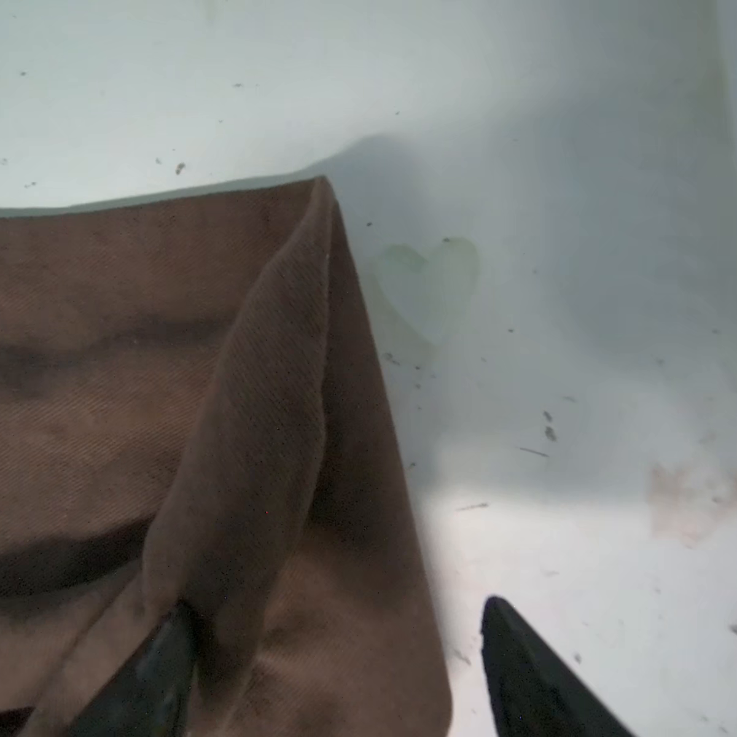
What move do the gripper fingers need, in their own frame, to reach the fabric seen at (84, 433)?
(A) left by 80 millimetres, up by 10 millimetres, forward by 55 millimetres
(B) right by 80 millimetres, up by 10 millimetres, forward by 55 millimetres
A
